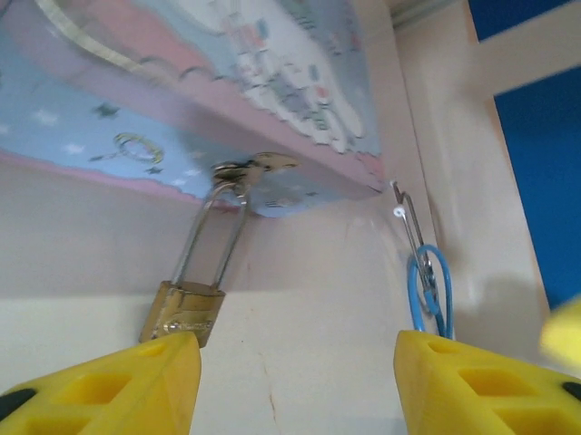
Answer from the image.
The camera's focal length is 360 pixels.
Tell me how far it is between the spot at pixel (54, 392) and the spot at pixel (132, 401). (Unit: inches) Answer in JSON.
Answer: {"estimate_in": 0.6}
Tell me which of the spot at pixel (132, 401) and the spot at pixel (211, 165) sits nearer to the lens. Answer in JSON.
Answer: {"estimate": "spot at pixel (132, 401)"}
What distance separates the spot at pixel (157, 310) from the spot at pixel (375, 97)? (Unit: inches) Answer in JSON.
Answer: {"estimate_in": 16.7}
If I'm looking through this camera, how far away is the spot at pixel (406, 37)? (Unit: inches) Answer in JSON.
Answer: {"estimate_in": 28.8}
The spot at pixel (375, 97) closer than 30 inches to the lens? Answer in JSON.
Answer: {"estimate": true}
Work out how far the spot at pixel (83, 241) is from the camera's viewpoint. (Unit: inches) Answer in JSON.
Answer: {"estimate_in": 5.3}
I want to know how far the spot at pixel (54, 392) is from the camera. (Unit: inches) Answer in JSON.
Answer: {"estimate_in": 2.5}
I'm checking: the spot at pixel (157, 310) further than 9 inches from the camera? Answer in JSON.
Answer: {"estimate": false}
